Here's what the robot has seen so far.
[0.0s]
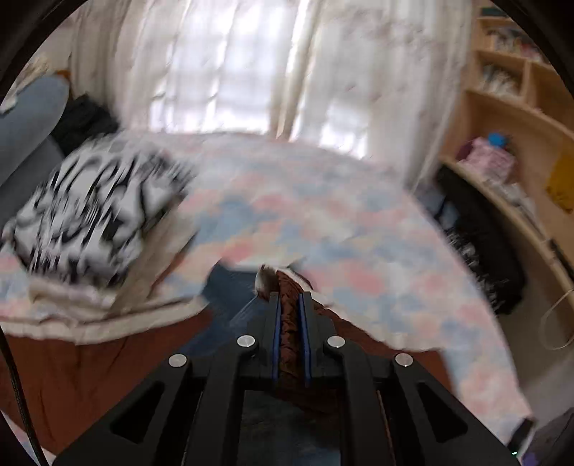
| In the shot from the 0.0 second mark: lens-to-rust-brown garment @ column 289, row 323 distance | 9.6 cm |
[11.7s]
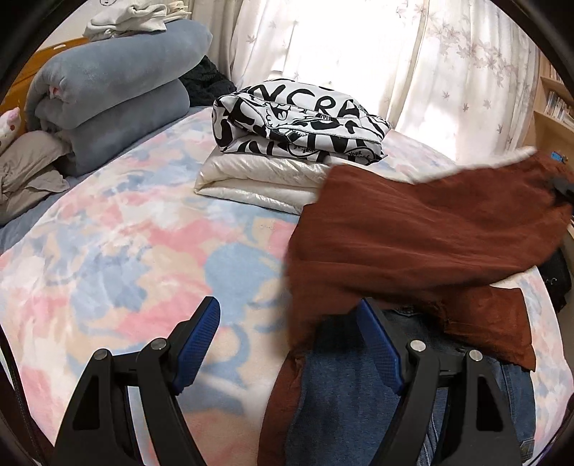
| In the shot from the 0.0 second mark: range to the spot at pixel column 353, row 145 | 114.4 cm |
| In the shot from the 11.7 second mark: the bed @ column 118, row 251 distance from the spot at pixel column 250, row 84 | 127.1 cm |
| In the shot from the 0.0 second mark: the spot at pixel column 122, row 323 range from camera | 23.4 cm |
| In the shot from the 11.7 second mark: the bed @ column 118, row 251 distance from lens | 24.0 cm |
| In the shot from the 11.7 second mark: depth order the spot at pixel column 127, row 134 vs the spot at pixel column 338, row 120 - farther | the spot at pixel column 127, row 134 |
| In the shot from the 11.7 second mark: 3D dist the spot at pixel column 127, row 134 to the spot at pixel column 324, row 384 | 75.0 cm |
